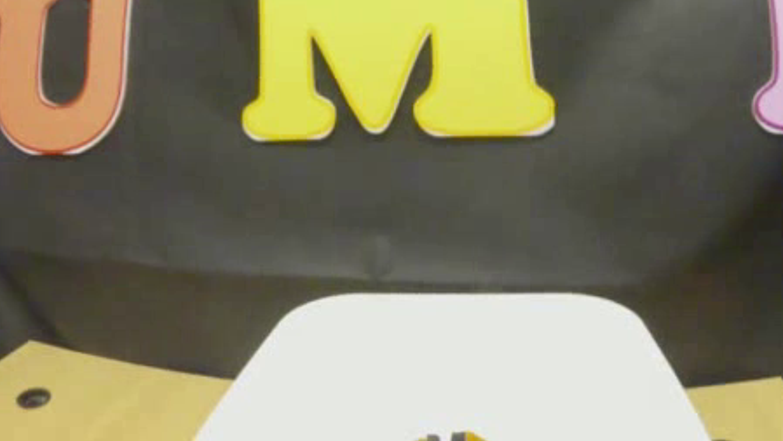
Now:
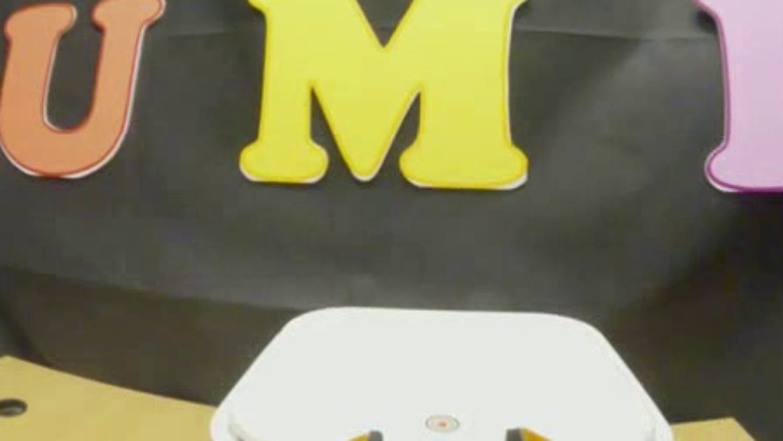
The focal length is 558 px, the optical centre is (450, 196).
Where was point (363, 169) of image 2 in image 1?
[374, 121]
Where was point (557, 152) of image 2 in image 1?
[586, 93]
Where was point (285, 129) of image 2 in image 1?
[287, 83]
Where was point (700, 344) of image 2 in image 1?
[748, 298]
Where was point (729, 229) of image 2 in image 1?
[779, 174]
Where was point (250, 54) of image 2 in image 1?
[243, 7]
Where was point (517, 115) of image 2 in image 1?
[539, 54]
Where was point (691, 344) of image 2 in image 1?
[739, 298]
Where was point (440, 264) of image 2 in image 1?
[465, 221]
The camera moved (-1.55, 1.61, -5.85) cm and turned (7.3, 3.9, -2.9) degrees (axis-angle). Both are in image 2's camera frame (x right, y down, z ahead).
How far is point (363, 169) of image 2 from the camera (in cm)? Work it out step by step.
Match in image 1: (374, 121)
Lens distortion: too large to triangulate
Depth by eye ≈ 65.3 cm
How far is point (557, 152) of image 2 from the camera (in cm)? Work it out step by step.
Match in image 1: (586, 93)
Lens distortion: too large to triangulate
Depth by eye ≈ 63.2 cm
